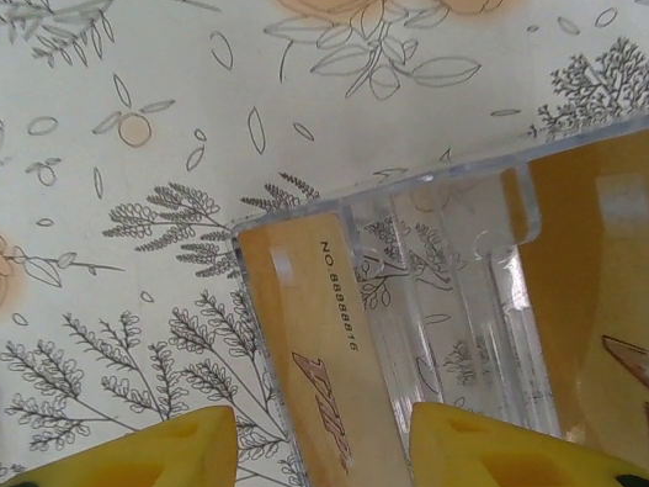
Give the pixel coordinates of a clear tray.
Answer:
(463, 306)

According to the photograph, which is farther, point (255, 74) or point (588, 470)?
point (255, 74)

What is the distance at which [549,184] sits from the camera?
0.091 m

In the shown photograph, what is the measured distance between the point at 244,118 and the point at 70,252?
0.064 m

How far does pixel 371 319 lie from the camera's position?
0.149 m

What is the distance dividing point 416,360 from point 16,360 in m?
0.121

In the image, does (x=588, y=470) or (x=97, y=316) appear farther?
(x=97, y=316)

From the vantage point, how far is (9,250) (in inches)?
5.41

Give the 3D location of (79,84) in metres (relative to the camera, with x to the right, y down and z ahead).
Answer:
(-0.070, -0.045, 0.135)

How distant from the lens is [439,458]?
75 mm

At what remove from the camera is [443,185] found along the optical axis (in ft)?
0.482

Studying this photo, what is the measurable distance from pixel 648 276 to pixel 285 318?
0.276 ft

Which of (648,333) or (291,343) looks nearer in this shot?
(648,333)

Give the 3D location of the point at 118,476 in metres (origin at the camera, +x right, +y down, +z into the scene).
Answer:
(-0.031, 0.035, 0.071)

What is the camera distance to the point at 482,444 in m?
0.072

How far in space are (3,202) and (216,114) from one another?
66 millimetres

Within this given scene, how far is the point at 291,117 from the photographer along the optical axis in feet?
0.463

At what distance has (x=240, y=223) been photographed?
5.62 inches
